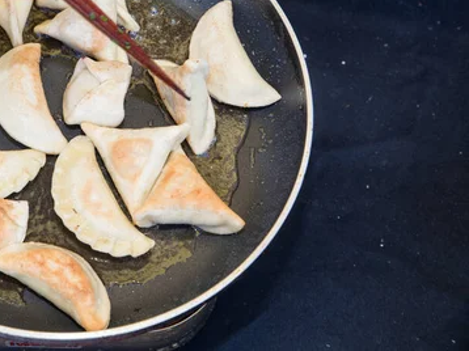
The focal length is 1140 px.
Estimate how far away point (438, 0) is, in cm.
85.7
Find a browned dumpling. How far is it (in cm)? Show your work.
Location: (58, 280)
Endpoints: (5, 248), (109, 313)
Span in pixels = √((109 − 5)² + (313 − 248)²) = 123 px
Actual span ≈ 7.1 cm
Depth = focal length × actual span / span in pixels = 1140 × 7.1 / 123 = 65.8 cm
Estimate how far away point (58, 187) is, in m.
0.707
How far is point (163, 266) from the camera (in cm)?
69.0
